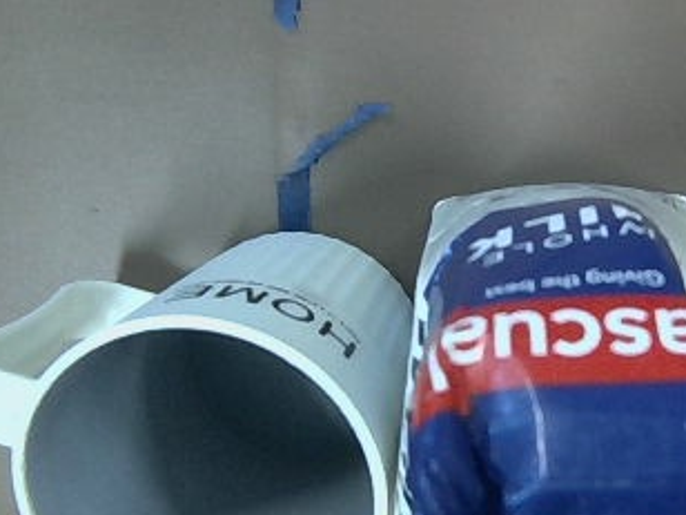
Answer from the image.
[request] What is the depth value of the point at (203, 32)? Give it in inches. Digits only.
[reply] 12.0
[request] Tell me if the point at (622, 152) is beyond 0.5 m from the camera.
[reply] no
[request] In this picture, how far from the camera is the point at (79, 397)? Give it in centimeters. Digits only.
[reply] 25.8
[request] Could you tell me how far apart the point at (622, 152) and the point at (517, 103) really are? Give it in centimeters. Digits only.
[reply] 3.3
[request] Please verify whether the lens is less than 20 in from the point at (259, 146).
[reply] yes
